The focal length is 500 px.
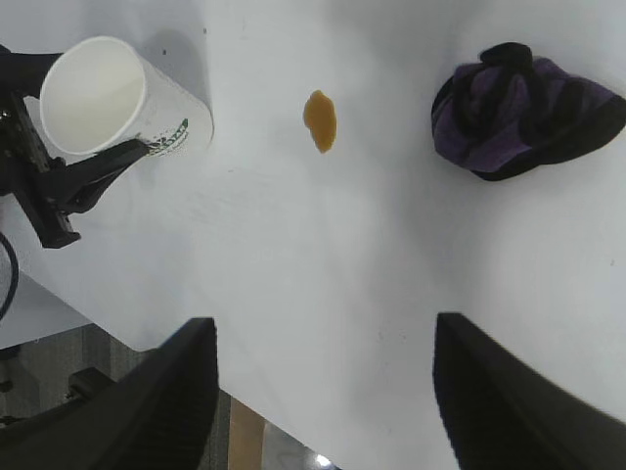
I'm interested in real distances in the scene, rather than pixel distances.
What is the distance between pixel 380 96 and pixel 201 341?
0.895 feet

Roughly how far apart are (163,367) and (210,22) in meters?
0.40

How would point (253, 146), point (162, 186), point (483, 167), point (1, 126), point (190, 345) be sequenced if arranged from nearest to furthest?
point (190, 345)
point (483, 167)
point (1, 126)
point (253, 146)
point (162, 186)

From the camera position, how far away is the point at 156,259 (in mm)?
503

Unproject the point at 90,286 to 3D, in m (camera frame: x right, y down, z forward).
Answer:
(-0.258, 0.071, 0.577)

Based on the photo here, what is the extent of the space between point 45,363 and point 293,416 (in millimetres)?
2316

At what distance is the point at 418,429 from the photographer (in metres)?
0.34

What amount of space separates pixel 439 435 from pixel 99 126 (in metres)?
0.32

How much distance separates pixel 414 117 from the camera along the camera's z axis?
33.2cm

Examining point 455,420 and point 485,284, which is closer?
point 455,420

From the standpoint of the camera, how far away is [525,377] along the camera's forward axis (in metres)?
0.09

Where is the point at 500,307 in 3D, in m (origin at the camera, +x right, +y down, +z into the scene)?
(0.112, 0.051, 0.308)

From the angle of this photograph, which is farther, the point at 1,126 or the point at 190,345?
the point at 1,126

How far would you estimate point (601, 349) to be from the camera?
27.8 cm

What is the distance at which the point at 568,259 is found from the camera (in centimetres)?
28.4

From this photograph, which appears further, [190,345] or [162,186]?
[162,186]

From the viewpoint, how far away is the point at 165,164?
1.589 ft

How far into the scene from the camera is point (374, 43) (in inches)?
13.59

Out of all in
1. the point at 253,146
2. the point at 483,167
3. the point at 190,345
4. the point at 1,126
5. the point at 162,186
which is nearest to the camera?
the point at 190,345

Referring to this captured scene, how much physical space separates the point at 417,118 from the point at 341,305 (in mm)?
146

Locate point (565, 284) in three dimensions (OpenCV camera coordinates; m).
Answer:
(0.141, 0.034, 0.286)

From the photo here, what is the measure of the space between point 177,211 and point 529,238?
0.32 meters

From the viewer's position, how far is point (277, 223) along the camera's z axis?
1.337 ft
